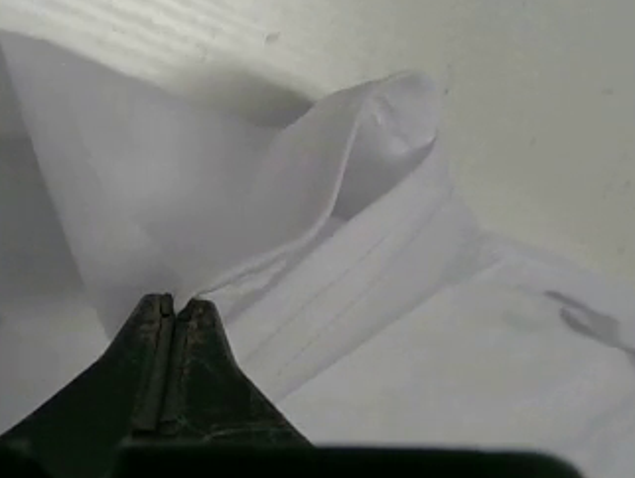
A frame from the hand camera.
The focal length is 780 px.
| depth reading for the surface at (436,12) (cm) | 27 |
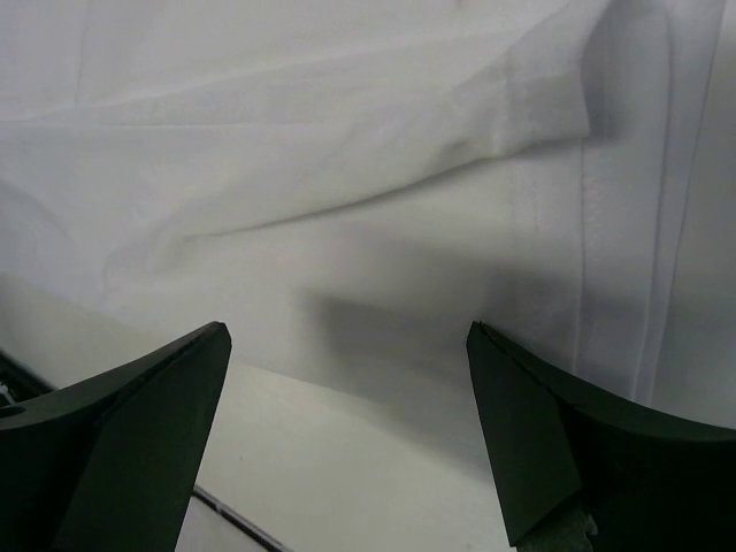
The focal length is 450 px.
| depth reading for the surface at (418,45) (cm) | 12 |
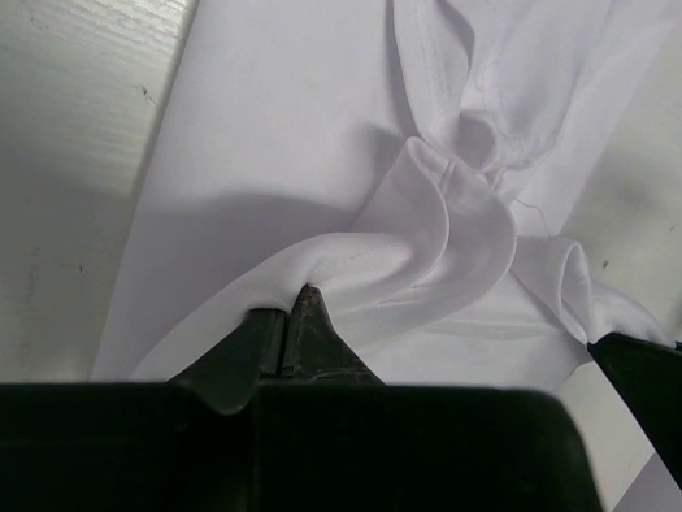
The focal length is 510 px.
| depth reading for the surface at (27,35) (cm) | 13 |
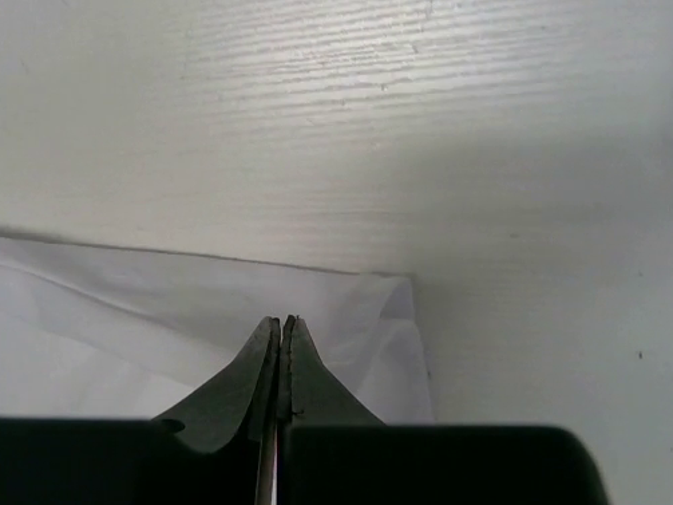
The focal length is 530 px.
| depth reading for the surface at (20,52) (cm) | 22 |
